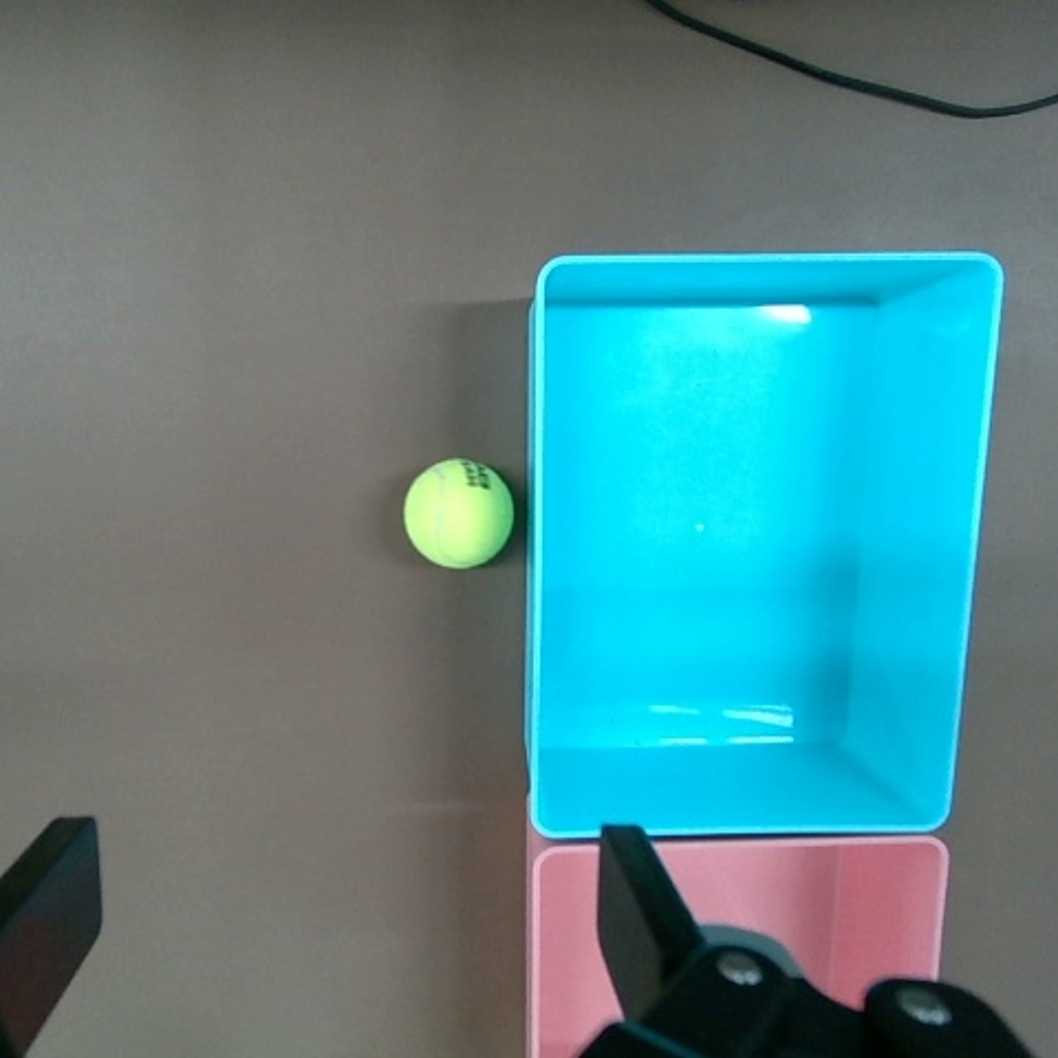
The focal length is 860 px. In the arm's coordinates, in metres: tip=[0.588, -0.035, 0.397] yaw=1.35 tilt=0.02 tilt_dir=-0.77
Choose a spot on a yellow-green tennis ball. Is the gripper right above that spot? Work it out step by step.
Yellow-green tennis ball: pixel (459, 512)
Going straight down, the gripper lands at: (398, 541)
Error right in the picture ≈ 0.036 m
Error up in the picture ≈ 0.026 m
Picture right, in the arm's axes = (cos(yaw), sin(yaw)) = (cos(1.35), sin(1.35)) = (0.219, 0.976)
Picture up, in the arm's axes = (-sin(yaw), cos(yaw)) = (-0.976, 0.219)
Move = error right * picture right + error up * picture up = 0.036 * (0.219, 0.976) + 0.026 * (-0.976, 0.219) = (-0.017, 0.041) m
Target = tip + move = (0.588, -0.035) + (-0.017, 0.041) = (0.571, 0.006) m
Length of the move = sqrt((-0.017)^2 + 0.041^2) = 0.044 m
Lined up (within 0.02 m)? 0.044 >= 0.02, so no
